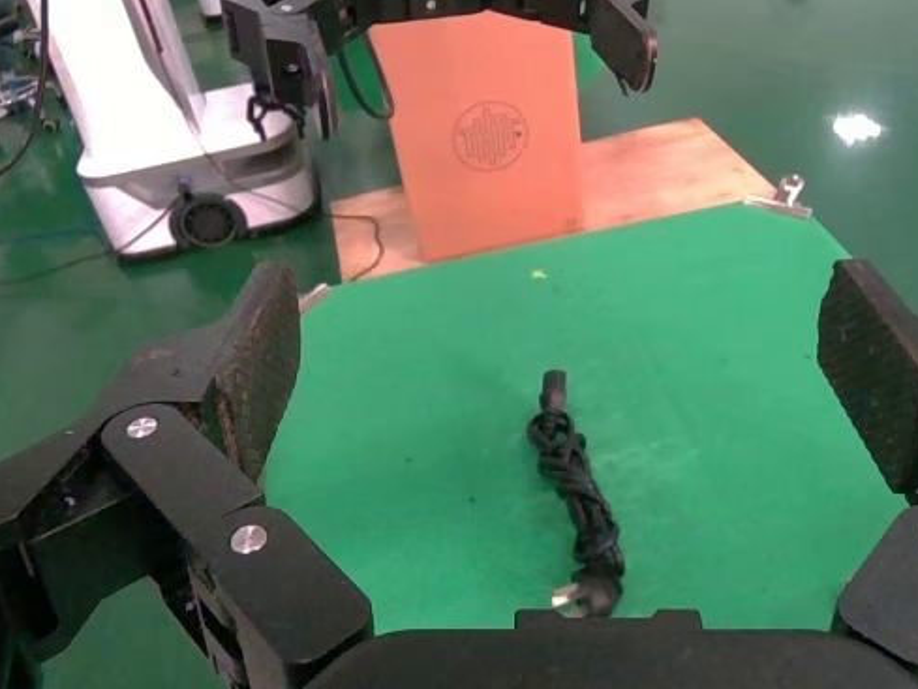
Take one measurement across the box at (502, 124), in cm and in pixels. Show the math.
Physical size ≈ 37.6 cm
Endpoints: (394, 146), (577, 109)
Apparent size = √((577 − 394)² + (146 − 109)²) = 187 px
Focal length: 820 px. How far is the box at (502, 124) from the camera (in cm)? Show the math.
Distance = focal length × physical size ÷ apparent size = 820 × 37.6 ÷ 187 = 164.9 cm
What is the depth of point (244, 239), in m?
2.307
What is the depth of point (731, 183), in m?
1.920
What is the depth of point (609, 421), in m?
0.681
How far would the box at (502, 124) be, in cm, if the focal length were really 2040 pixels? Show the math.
Distance = focal length × physical size ÷ apparent size = 2040 × 37.6 ÷ 187 = 410.2 cm
